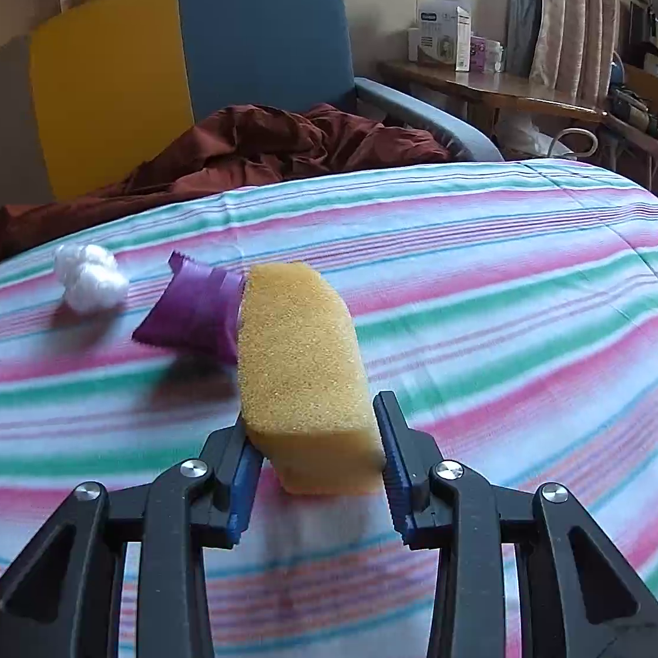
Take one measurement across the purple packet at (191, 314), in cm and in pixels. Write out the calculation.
Actual size ~ 4.4 cm
Edges: (183, 351), (204, 263)
Size in pixels = sqrt((204 - 183)**2 + (351 - 263)**2) = 90 px
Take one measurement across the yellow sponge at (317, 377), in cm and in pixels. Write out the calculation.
Actual size ~ 3.4 cm
Edges: (239, 394), (364, 368)
Size in pixels = sqrt((364 - 239)**2 + (394 - 368)**2) = 128 px
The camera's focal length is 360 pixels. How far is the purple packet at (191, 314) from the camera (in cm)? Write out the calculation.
Distance from the camera = focal length * actual size / size in pixels = 360 * 4.4 / 90 = 17.6 cm
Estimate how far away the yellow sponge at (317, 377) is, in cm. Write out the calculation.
Distance from the camera = focal length * actual size / size in pixels = 360 * 3.4 / 128 = 9.6 cm
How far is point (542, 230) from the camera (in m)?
0.250
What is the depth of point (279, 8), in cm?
59.9
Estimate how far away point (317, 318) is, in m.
0.108
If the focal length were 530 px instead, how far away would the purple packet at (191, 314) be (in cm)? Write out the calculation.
Distance from the camera = focal length * actual size / size in pixels = 530 * 4.4 / 90 = 25.9 cm
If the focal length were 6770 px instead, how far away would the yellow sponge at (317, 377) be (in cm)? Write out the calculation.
Distance from the camera = focal length * actual size / size in pixels = 6770 * 3.4 / 128 = 179.8 cm
